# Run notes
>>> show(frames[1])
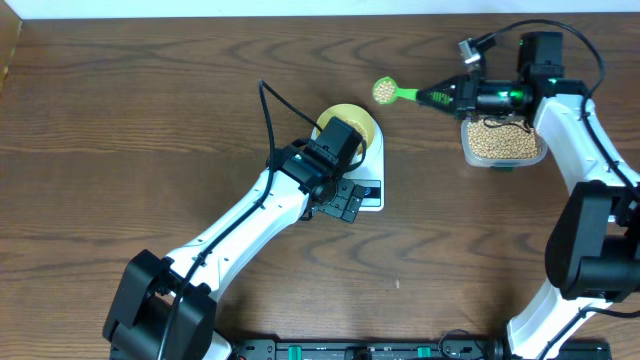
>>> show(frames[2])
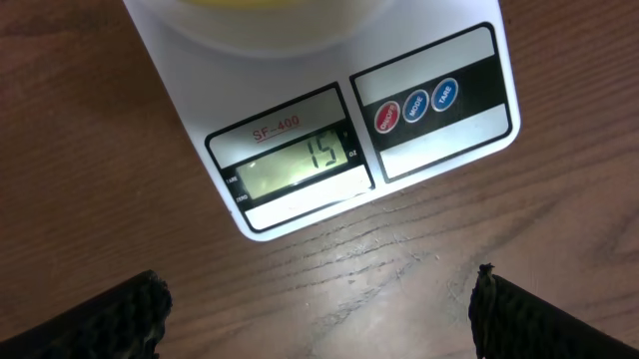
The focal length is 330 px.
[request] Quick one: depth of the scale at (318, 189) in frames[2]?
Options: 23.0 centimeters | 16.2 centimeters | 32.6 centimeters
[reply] 16.2 centimeters
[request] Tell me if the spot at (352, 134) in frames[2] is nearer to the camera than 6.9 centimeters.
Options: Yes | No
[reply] No
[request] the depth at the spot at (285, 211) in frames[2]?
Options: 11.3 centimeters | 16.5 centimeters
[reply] 16.5 centimeters
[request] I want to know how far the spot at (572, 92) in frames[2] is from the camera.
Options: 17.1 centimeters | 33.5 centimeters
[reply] 17.1 centimeters
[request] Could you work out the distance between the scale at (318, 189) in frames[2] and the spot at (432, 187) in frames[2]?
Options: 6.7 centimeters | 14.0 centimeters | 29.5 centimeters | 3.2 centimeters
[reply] 6.7 centimeters
